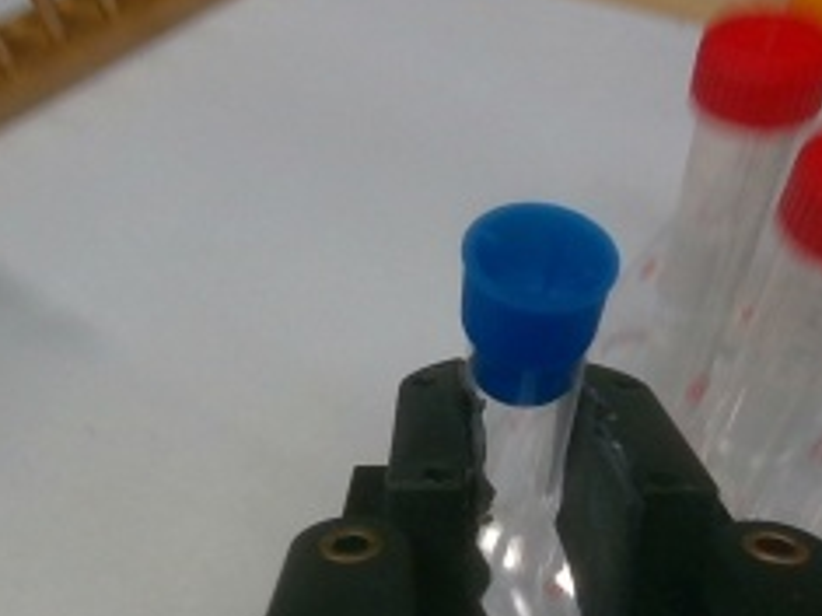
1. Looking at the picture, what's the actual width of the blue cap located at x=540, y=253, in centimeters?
Maybe 1.2 cm.
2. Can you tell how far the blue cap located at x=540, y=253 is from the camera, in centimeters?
6.6 cm or so.
